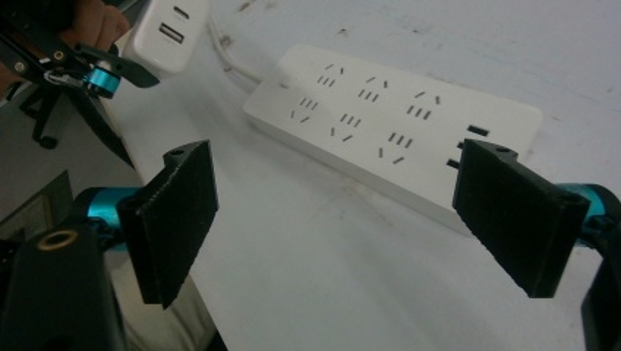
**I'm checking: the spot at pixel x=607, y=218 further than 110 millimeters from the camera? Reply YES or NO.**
NO.

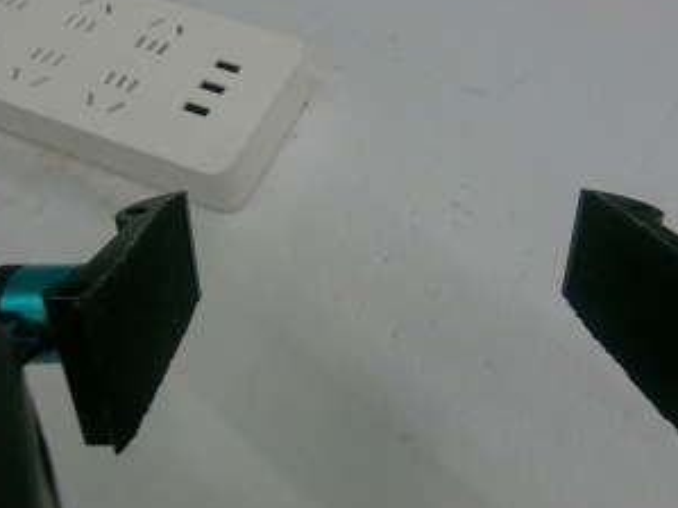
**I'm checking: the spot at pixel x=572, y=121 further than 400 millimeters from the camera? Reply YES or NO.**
NO.

